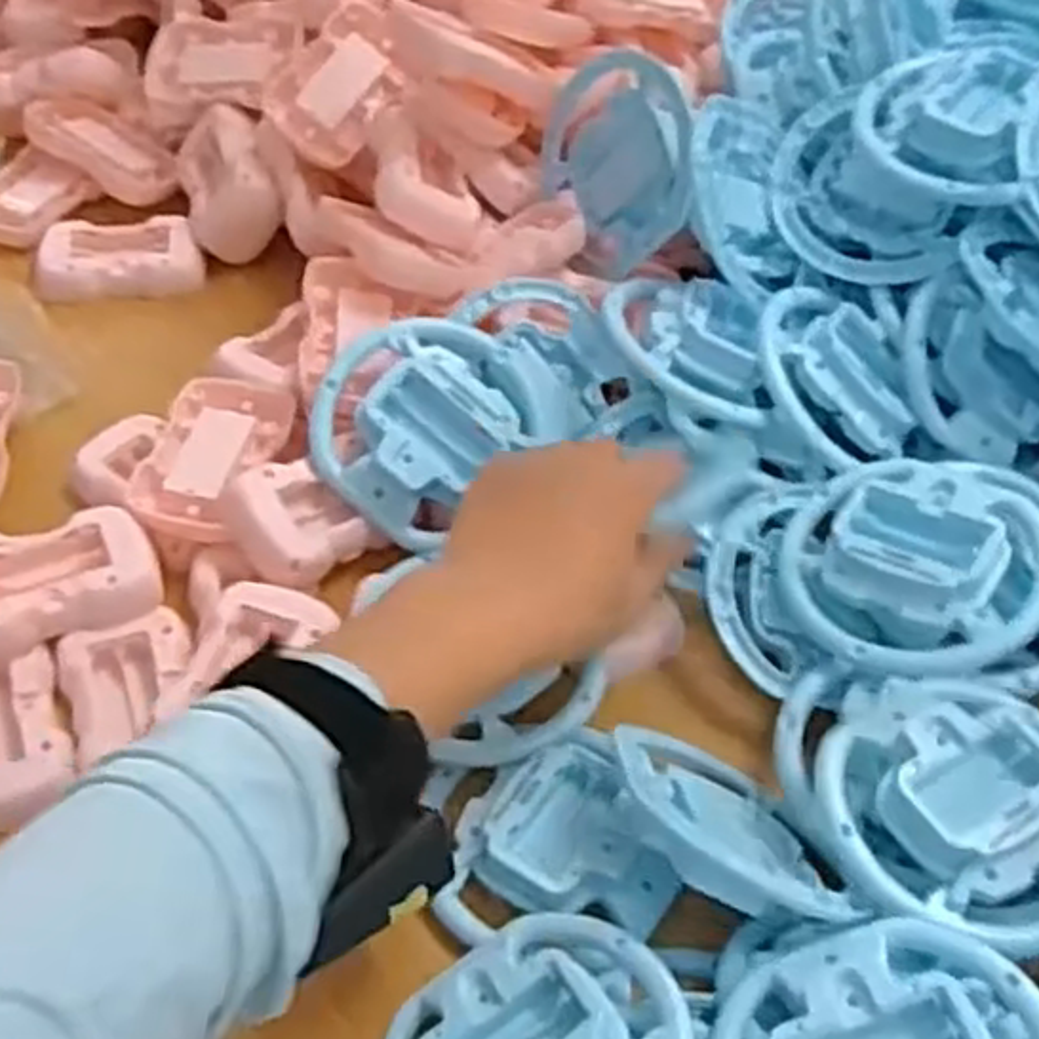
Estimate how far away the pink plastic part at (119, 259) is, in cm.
69.1
